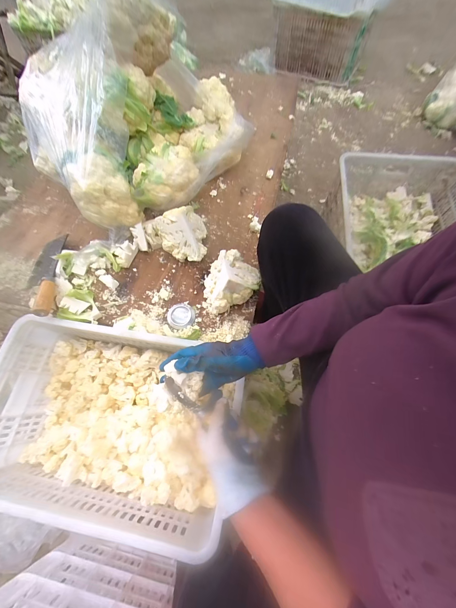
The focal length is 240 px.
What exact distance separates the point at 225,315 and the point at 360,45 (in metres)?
1.54

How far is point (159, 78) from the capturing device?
2.411 feet

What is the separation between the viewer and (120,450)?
0.54 m

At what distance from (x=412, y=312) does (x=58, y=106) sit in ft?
2.60

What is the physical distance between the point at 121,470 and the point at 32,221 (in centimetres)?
73.7

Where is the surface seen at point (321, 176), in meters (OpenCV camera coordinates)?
(0.429, -0.586, 1.112)

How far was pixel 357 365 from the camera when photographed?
259 mm

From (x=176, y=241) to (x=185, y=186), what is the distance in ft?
0.50

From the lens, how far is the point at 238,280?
51.4cm

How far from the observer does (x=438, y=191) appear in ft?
2.75

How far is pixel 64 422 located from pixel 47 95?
790 millimetres

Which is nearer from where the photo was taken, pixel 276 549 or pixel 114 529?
pixel 276 549

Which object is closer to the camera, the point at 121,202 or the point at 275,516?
the point at 275,516

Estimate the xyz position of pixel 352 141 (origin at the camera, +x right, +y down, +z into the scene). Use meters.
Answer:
(0.608, -0.795, 1.183)

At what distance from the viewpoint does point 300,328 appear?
1.240 ft

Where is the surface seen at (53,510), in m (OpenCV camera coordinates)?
(-0.315, 0.372, 0.435)

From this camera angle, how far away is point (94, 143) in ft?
1.69

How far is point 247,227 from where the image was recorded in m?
0.67

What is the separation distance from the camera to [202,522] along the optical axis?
0.49m

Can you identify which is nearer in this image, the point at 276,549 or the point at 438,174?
the point at 276,549

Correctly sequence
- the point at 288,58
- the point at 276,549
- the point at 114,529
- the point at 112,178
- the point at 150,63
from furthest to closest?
the point at 288,58 > the point at 150,63 > the point at 112,178 > the point at 114,529 > the point at 276,549

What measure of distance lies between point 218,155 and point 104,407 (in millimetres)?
720

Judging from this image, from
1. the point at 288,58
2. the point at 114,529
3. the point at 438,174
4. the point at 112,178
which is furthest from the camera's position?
the point at 288,58
